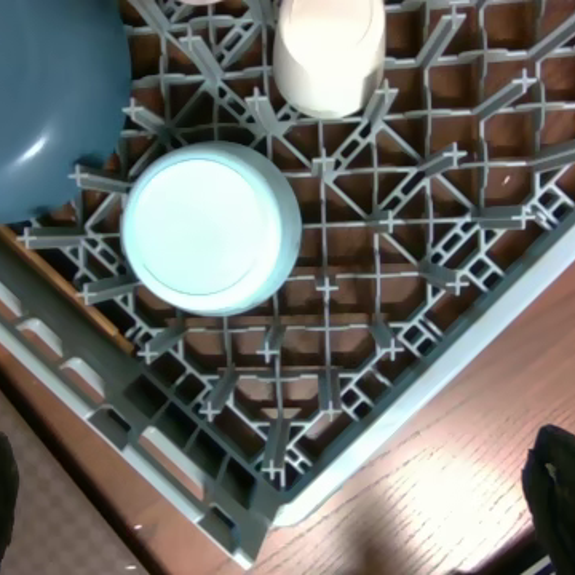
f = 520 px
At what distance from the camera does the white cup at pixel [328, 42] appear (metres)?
0.281m.

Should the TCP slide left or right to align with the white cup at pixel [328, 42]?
Right.

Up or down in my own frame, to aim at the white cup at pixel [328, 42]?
Up.

